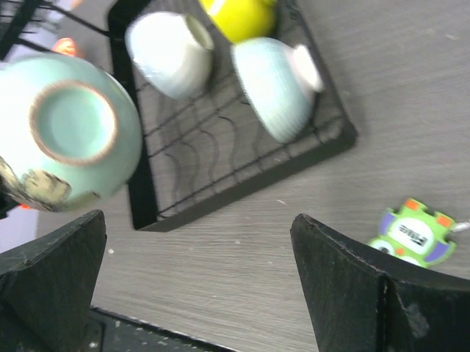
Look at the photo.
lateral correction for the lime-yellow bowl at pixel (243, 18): right
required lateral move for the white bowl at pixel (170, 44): left
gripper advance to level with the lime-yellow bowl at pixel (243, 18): 26 cm
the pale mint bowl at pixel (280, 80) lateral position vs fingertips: right by 7 cm
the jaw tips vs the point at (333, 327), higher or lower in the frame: higher
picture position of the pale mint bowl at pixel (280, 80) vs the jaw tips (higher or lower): higher
